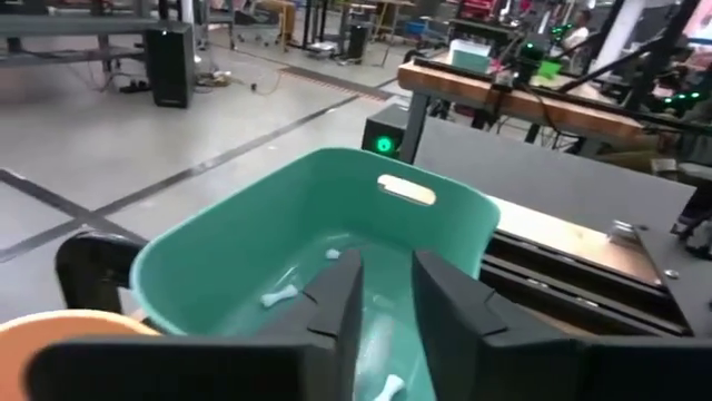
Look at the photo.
1. What's the distance from my viewpoint to the point at x=353, y=197?
30 centimeters
2. distance from the teal bin at x=233, y=251 to the point at x=139, y=299?
8 centimeters
3. How far are the point at x=613, y=117 and the point at x=161, y=217 from each other?
180 centimeters
4. Which of the two, the teal bin at x=233, y=251 or the point at x=613, y=117, is further from the camera?
the point at x=613, y=117
5. Along the viewing direction, how far away is the point at x=194, y=76?
307 centimeters
